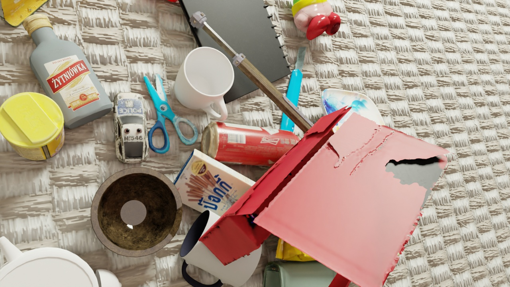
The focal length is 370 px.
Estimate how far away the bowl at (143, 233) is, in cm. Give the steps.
Edges: (90, 212), (182, 212)
True size ≈ 13.1 cm
Apparent size = 182 - 90 = 92 px
Depth = focal length * true size / apparent size = 370 * 13.1 / 92 = 52.7 cm
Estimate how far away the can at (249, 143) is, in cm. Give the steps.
Edges: (202, 132), (297, 142)
True size ≈ 16.2 cm
Apparent size = sqrt((297 - 202)^2 + (142 - 132)^2) = 96 px
Depth = focal length * true size / apparent size = 370 * 16.2 / 96 = 62.4 cm
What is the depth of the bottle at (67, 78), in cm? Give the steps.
Edges: (30, 15), (91, 121)
True size ≈ 17.6 cm
Apparent size = sqrt((91 - 30)^2 + (121 - 15)^2) = 122 px
Depth = focal length * true size / apparent size = 370 * 17.6 / 122 = 53.4 cm
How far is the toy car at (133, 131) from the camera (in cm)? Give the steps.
Edges: (129, 92), (132, 163)
True size ≈ 10.7 cm
Apparent size = sqrt((132 - 129)^2 + (163 - 92)^2) = 71 px
Depth = focal length * true size / apparent size = 370 * 10.7 / 71 = 55.8 cm
